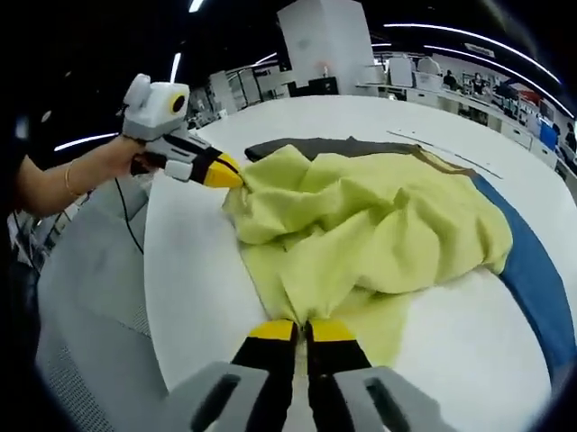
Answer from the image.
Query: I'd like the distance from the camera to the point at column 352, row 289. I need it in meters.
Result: It's roughly 0.137 m from the lens.
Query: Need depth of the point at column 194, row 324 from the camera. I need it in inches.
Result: 5.9 in, roughly.
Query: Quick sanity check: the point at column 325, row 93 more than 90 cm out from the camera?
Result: Yes.
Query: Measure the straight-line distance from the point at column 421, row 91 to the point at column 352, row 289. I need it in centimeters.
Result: Just about 233.2 cm.
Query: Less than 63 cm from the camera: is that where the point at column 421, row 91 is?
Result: No.
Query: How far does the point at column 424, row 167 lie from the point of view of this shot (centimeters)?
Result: Close to 23.3 cm.
